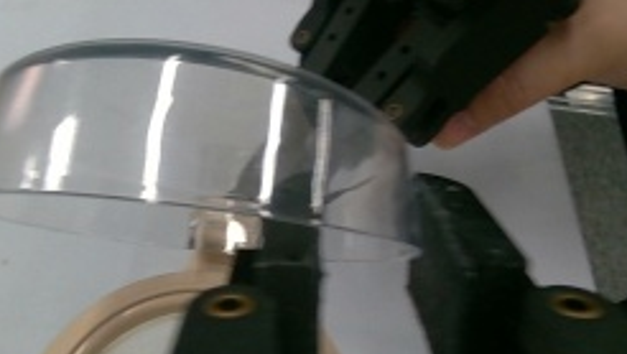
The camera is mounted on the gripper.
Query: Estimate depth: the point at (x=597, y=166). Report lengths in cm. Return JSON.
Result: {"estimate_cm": 127}
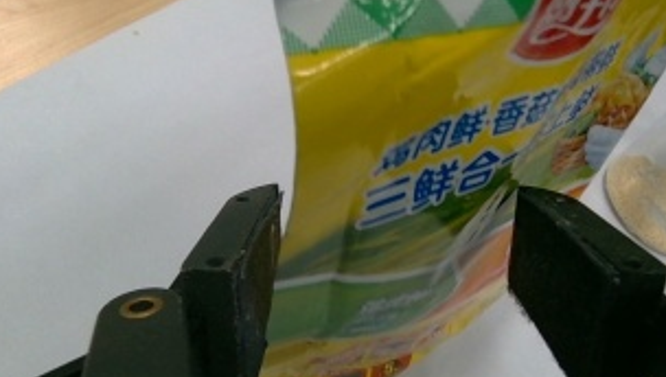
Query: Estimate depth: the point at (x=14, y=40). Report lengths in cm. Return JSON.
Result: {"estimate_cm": 30}
